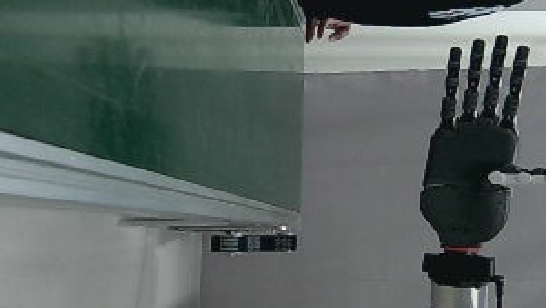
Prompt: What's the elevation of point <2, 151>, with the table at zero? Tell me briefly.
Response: It's 0 millimetres up.

